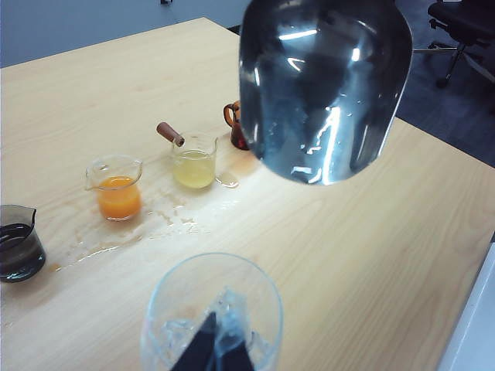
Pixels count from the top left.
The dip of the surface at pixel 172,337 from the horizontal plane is 2°.
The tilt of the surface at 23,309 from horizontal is 0°.
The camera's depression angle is 44°.
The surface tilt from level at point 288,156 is 41°.
